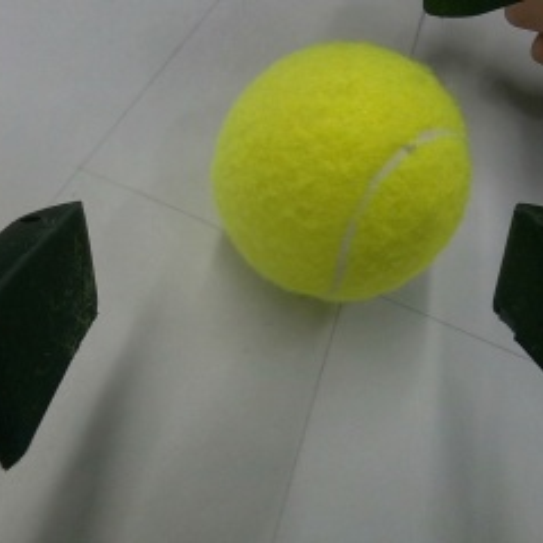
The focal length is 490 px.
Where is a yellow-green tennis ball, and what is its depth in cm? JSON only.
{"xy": [342, 170], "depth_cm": 10.1}
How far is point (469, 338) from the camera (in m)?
0.16
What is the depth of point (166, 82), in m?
0.19
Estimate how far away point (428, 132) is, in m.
0.10
